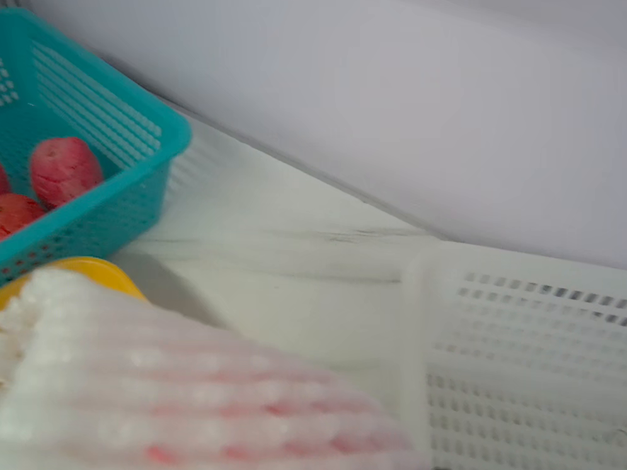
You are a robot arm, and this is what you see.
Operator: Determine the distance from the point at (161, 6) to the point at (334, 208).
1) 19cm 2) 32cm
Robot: 2)
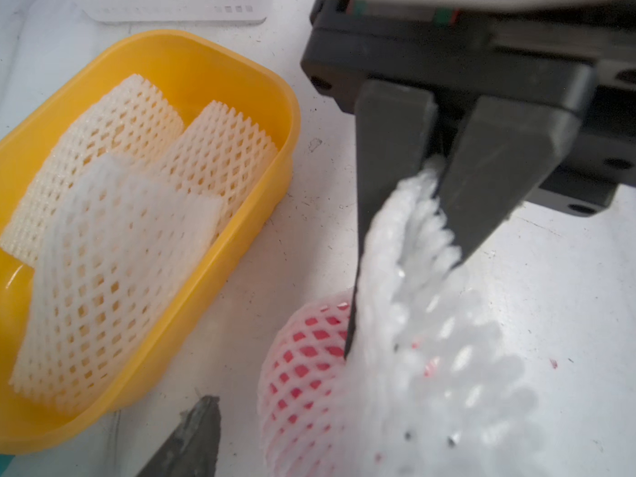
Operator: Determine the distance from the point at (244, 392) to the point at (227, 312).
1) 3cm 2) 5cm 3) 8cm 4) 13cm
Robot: 2)
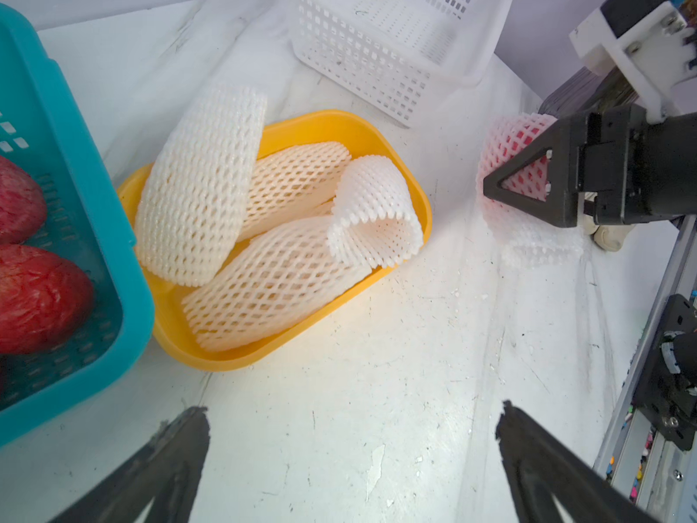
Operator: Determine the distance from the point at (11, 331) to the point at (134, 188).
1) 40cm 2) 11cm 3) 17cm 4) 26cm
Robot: 2)
